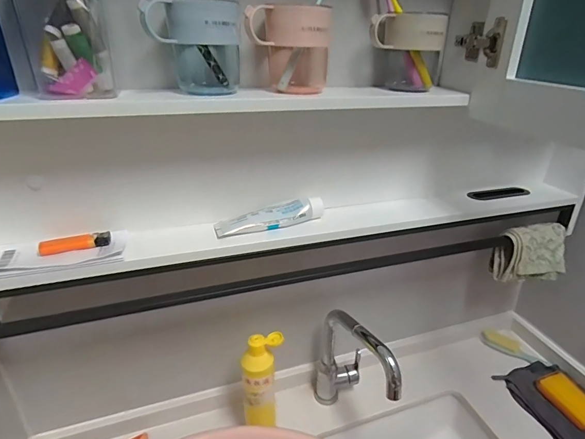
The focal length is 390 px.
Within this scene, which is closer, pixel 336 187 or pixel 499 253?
pixel 499 253

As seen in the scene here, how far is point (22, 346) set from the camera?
65.3 cm

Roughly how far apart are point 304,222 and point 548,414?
62.1cm

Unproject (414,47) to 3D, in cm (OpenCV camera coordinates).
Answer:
(17.1, -24.2, 54.0)

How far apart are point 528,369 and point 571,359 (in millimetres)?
87

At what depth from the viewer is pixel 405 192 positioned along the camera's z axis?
746mm

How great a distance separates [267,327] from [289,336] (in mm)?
51

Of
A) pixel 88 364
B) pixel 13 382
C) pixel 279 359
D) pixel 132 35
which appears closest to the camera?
pixel 132 35

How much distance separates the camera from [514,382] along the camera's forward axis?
79.6 cm

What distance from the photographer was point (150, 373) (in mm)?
779

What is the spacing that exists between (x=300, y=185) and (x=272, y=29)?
42.0 cm

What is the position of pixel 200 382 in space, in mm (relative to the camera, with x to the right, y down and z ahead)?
(-185, 330, 807)

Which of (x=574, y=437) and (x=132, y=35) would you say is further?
(x=574, y=437)

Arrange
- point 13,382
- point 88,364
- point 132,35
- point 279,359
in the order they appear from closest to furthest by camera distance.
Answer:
point 132,35 < point 13,382 < point 88,364 < point 279,359

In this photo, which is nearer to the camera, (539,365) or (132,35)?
(132,35)

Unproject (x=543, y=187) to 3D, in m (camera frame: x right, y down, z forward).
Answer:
(0.529, -0.068, 0.796)

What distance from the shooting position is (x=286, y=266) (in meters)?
0.830

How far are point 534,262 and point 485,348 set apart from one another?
26.3 cm

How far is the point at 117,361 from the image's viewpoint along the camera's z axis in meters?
0.755

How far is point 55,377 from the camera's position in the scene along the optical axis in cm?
69.0

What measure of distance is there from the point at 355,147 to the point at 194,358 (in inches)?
21.14

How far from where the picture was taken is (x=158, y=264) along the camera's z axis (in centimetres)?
52.4

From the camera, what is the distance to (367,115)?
72.5cm
